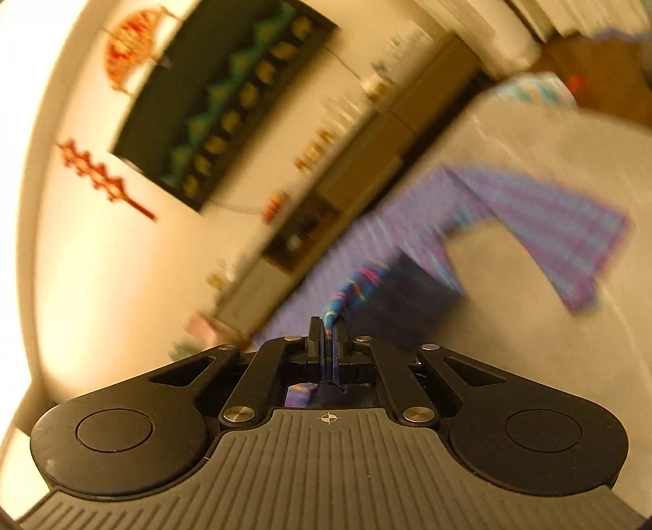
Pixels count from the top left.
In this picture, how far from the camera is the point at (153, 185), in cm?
184 cm

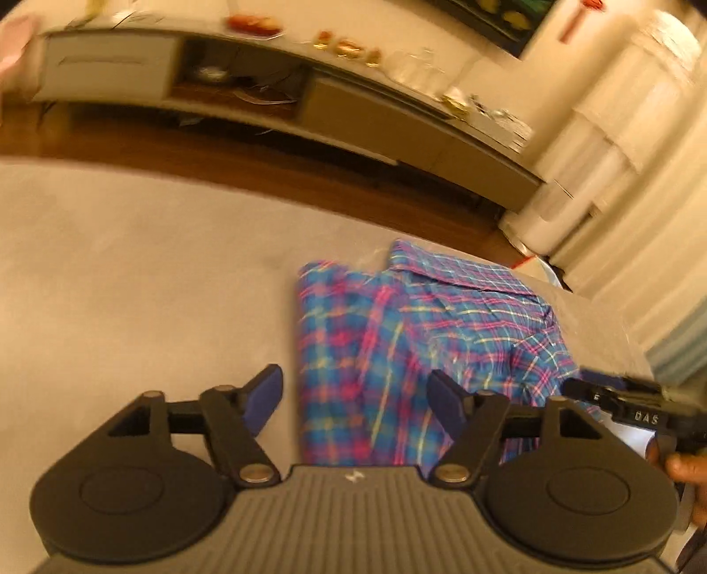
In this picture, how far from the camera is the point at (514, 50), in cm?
107 cm

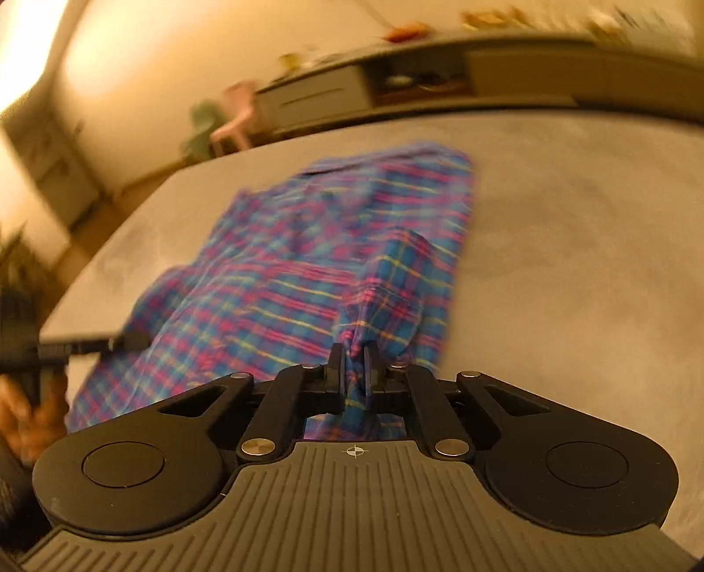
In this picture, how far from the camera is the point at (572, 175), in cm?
27 cm

